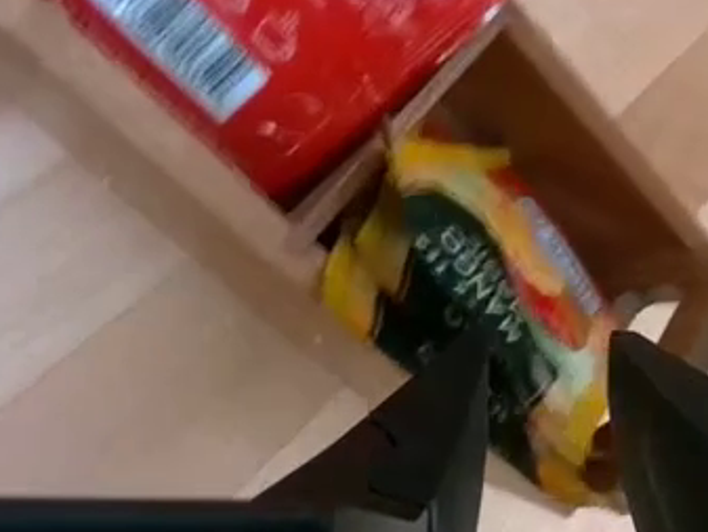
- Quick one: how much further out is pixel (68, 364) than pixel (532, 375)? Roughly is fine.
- Roughly 1 inch.
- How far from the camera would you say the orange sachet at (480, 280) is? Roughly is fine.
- Roughly 5 inches.
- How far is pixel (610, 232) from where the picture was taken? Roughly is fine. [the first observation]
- Roughly 7 inches.
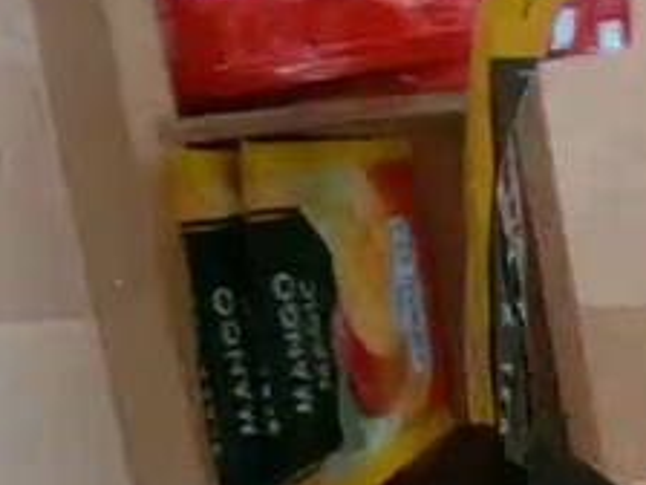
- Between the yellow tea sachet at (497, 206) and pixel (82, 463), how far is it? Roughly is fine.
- Roughly 4 inches.
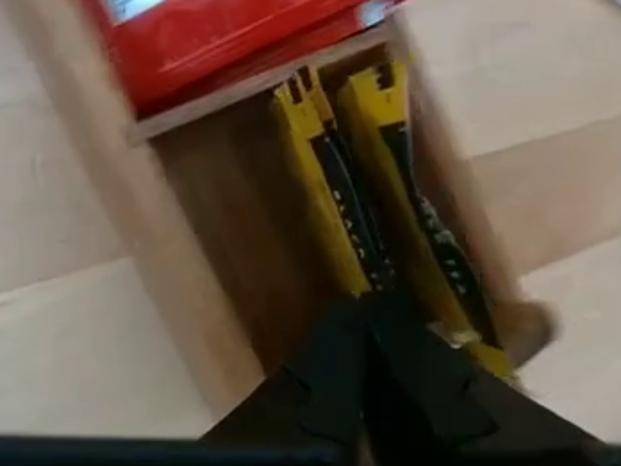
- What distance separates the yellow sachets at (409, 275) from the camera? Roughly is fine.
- Roughly 6 inches.
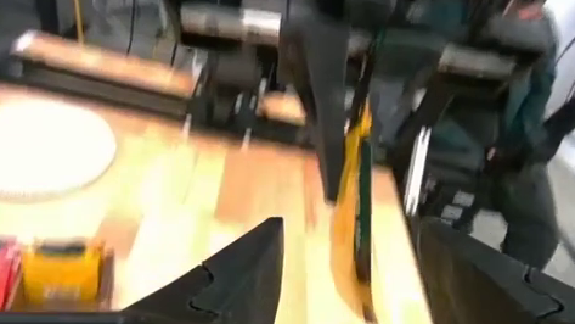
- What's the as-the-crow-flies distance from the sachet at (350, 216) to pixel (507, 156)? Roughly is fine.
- Roughly 29 inches.
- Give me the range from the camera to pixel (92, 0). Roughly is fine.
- Roughly 97 inches.
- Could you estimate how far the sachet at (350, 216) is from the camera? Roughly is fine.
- Roughly 6 inches.
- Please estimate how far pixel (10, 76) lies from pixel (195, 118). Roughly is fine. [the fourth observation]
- Roughly 12 inches.
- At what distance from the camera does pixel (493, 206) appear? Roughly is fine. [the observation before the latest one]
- Roughly 8 inches.
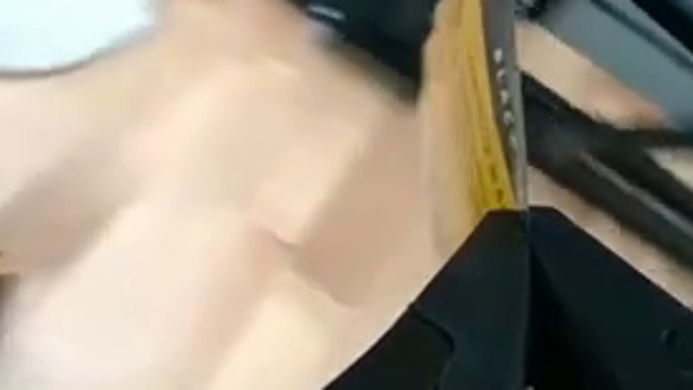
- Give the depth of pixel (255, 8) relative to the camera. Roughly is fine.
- Roughly 24 inches.
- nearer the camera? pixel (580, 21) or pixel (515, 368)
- Pixel (515, 368).
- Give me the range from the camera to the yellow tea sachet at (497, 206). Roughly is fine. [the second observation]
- Roughly 4 inches.
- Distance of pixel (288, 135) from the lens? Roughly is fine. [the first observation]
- Roughly 5 inches.
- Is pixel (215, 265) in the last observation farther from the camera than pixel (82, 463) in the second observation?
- Yes.
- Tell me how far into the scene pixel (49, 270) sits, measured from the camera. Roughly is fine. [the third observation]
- Roughly 6 inches.
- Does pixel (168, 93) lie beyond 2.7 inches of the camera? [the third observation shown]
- Yes.
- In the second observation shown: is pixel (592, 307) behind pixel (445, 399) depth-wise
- Yes.
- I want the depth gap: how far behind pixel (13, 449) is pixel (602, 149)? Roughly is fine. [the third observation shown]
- Roughly 8 inches.
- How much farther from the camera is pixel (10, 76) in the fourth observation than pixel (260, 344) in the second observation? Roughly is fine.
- 21 inches.
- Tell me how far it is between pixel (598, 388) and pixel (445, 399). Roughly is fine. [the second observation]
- Roughly 4 inches.
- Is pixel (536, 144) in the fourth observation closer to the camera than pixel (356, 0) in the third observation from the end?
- No.
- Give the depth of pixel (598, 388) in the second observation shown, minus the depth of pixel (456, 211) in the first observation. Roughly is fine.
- 4 inches.
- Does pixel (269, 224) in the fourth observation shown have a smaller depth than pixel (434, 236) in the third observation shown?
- Yes.
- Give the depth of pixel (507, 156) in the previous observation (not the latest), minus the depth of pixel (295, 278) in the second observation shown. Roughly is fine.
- 24 inches.
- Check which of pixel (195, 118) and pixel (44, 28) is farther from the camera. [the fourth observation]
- Pixel (44, 28).
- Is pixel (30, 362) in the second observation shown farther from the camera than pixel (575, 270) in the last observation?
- Yes.
